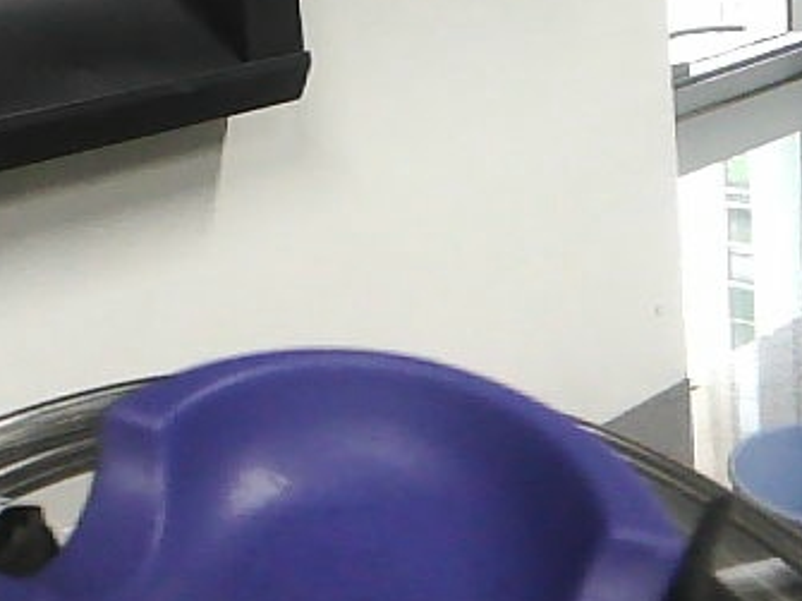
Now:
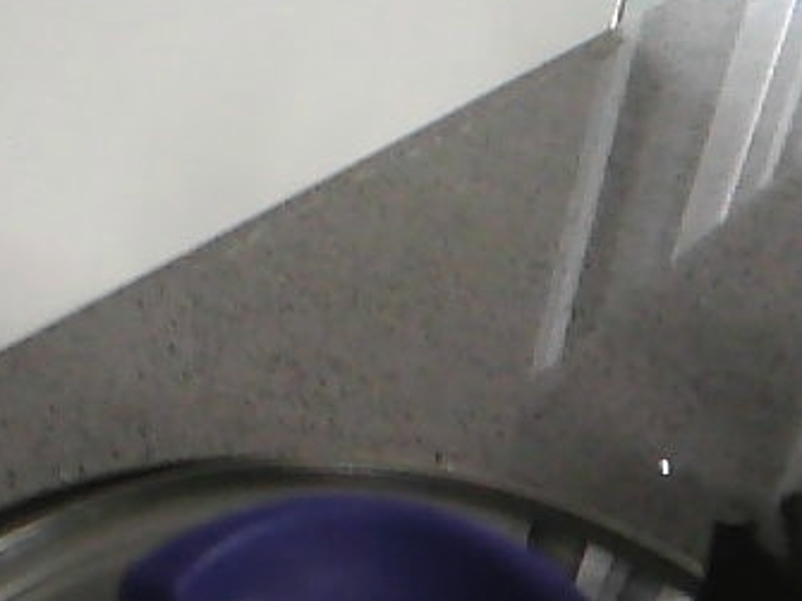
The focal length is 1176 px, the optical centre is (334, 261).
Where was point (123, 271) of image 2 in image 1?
hidden
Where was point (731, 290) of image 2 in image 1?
hidden
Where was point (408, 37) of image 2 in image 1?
hidden
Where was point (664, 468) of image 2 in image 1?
out of view
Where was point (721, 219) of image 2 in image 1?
hidden
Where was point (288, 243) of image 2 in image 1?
hidden
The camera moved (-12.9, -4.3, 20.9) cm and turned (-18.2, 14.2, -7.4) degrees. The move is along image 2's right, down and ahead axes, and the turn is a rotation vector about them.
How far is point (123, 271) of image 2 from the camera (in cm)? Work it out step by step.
In image 1: hidden, so can't triangulate
Depth by eye ≈ 46.0 cm
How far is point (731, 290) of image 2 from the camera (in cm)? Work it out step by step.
In image 1: hidden, so can't triangulate
Depth by eye ≈ 52.0 cm
